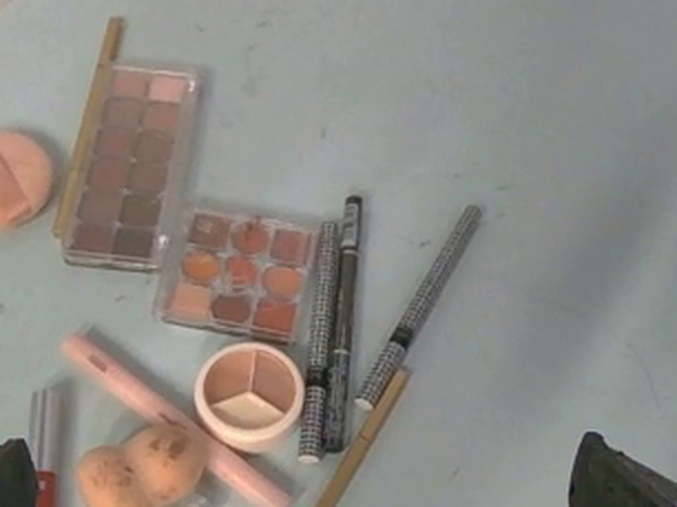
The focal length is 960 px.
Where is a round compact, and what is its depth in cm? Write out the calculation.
Position in the image: (248, 392)
Endpoints: (199, 370), (298, 420)
Size in the image = √((298 − 199)² + (420 − 370)²) = 111 px
Physical size ≈ 5.0 cm
Depth = focal length × physical size ÷ size in the image = 960 × 5.0 ÷ 111 = 43.2 cm
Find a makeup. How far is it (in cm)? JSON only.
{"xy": [242, 264], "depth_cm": 47.3}
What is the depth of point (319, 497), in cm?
42.4
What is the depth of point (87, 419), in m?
0.43
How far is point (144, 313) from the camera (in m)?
0.46
